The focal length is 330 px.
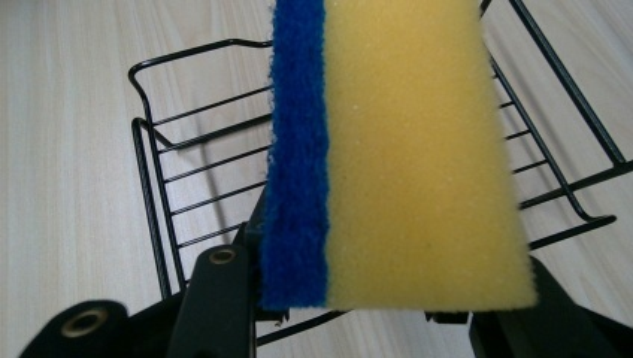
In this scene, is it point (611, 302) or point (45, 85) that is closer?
point (611, 302)

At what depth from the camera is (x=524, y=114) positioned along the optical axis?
0.17 metres

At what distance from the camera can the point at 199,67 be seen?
0.751ft

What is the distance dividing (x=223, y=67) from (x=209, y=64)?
0.034ft

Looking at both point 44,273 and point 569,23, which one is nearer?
point 44,273

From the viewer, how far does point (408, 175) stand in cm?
6.1

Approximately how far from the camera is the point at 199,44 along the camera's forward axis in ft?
0.77

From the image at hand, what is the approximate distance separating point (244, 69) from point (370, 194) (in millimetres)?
193

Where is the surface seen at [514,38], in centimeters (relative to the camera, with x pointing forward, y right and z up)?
(22.8, 14.1, 10.0)

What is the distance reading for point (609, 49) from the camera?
0.22 m

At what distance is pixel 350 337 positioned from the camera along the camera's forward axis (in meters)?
0.18

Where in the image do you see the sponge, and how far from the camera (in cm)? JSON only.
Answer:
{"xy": [403, 149], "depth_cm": 6.3}

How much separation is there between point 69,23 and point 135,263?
0.20 m

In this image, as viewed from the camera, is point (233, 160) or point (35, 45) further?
point (35, 45)

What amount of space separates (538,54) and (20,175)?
14.15 inches

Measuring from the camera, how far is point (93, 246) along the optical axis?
0.20 meters

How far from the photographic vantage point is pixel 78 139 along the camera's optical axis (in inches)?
8.57

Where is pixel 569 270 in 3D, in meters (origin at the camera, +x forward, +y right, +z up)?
(0.181, 0.142, -0.052)
